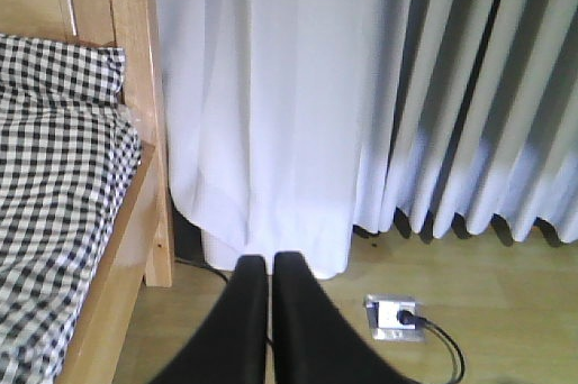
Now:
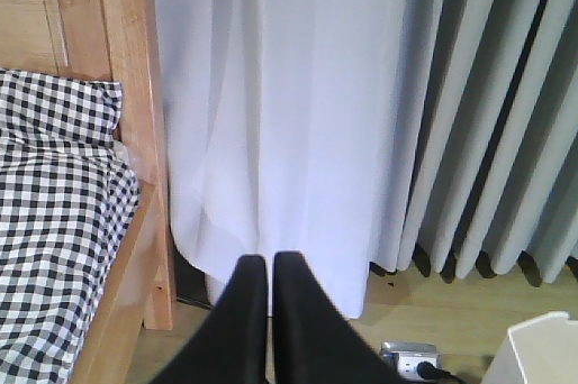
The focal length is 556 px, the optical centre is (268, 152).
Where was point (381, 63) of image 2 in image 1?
[360, 31]
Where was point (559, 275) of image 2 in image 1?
[529, 235]
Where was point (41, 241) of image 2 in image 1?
[58, 180]
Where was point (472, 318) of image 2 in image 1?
[448, 273]
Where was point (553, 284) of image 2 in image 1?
[524, 243]
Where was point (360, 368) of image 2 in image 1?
on the gripper
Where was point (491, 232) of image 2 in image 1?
[466, 196]
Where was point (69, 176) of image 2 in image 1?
[80, 129]
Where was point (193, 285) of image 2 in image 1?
[190, 246]
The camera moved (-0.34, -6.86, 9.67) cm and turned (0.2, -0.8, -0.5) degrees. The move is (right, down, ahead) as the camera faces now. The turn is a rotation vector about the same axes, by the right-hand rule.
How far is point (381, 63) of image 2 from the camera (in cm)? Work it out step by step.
Same point in image 1: (360, 31)
Lens distortion: small
With the camera's turn undone = (360, 31) rotated by (-0.2, 0.8, 0.5) degrees = (369, 34)
Parallax in y = 34 - 63 = -29 px
Pixels from centre = 34 - 152 = -118 px
Depth = (focal length · move down - pixels from centre · move ahead) / parallax = (556 · (-6.86) - (-118) · 9.67) / (-29) = (-3814.16 - (-1141.06)) / (-29) = -2673.1 / (-29) = 92.2 cm
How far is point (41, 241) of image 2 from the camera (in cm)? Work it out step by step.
Same point in image 1: (58, 180)
Lens distortion: small
With the camera's turn undone = (58, 180) rotated by (-0.2, 0.8, 0.5) degrees = (67, 180)
Parallax in y = 180 - 241 = -61 px
Pixels from centre = 180 - 152 = 28 px
Depth = (focal length · move down - pixels from centre · move ahead) / parallax = (556 · (-6.86) - 28 · 9.67) / (-61) = (-3814.16 - 270.76) / (-61) = -4084.92 / (-61) = 67.0 cm
